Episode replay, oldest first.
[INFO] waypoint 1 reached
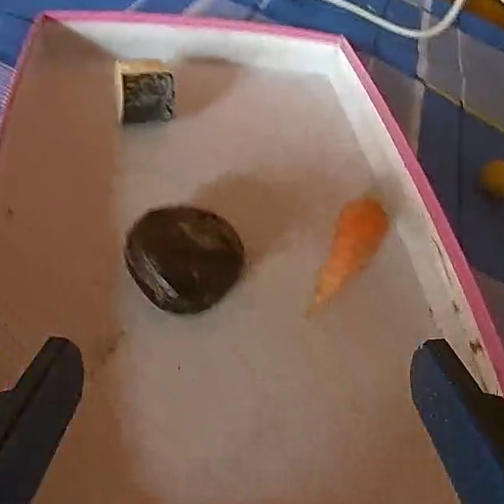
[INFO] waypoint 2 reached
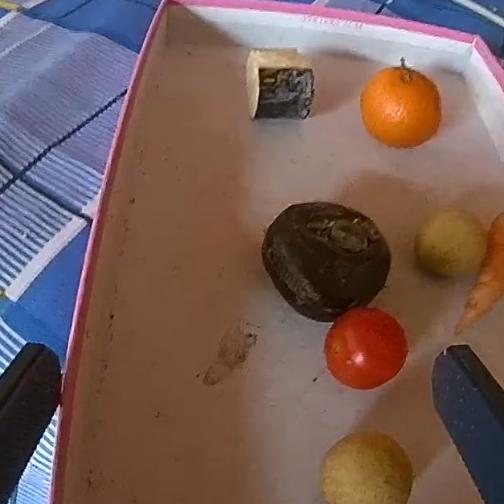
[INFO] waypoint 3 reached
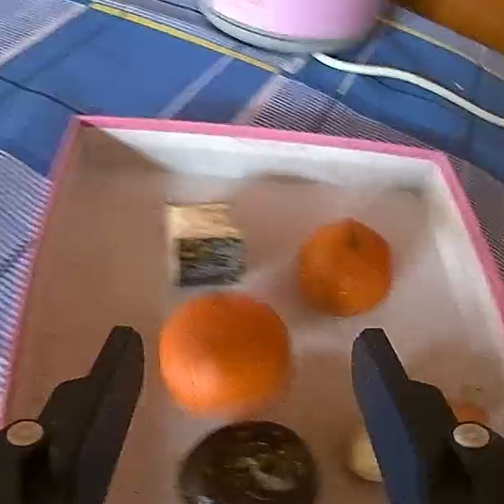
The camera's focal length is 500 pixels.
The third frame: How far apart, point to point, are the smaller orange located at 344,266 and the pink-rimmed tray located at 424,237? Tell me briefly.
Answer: ~8 cm
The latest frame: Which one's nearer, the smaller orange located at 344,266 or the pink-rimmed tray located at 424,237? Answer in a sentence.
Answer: The smaller orange is closer to the camera.
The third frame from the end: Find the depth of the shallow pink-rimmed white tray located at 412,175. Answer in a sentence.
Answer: I'd estimate 23 cm.
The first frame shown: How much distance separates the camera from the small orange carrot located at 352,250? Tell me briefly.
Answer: 20 cm from the camera.
